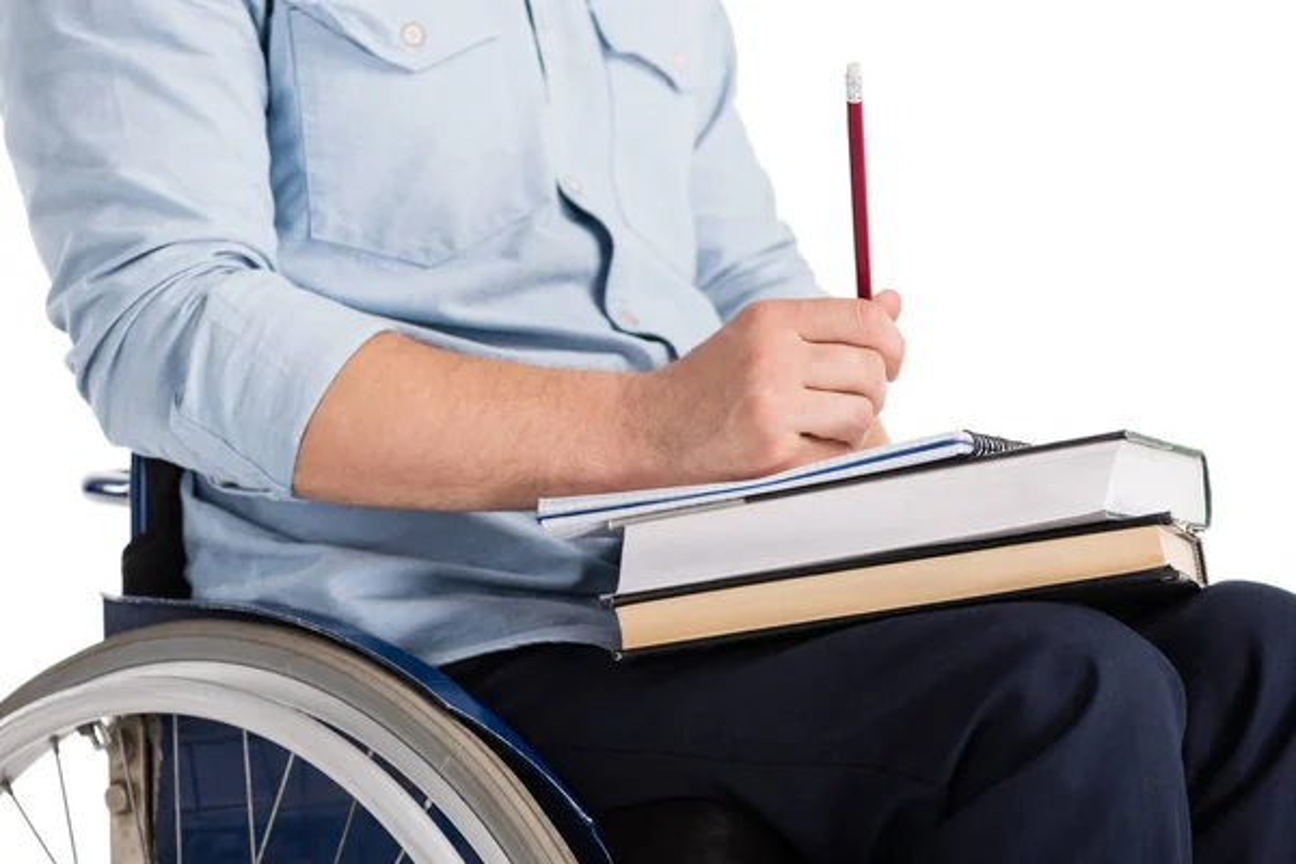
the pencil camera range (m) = 1.3
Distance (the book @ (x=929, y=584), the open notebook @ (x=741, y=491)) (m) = 0.1
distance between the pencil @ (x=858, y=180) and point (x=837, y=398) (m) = 0.1
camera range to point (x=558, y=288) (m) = 1.5
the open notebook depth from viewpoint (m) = 1.3
